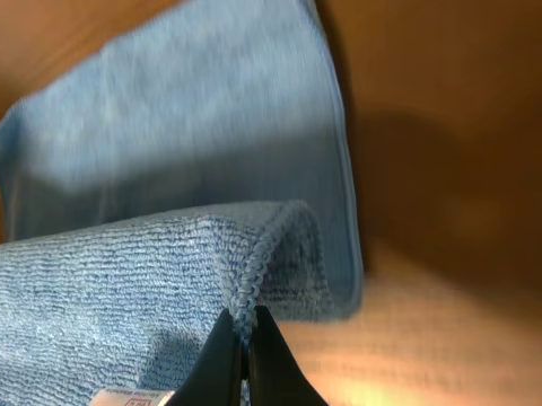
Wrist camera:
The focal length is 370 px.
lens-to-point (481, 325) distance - 12 centimetres
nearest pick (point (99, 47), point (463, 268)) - Point (463, 268)
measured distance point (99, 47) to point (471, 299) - 24 centimetres
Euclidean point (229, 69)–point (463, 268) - 13 centimetres
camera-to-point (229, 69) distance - 17 centimetres
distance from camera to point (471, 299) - 12 centimetres
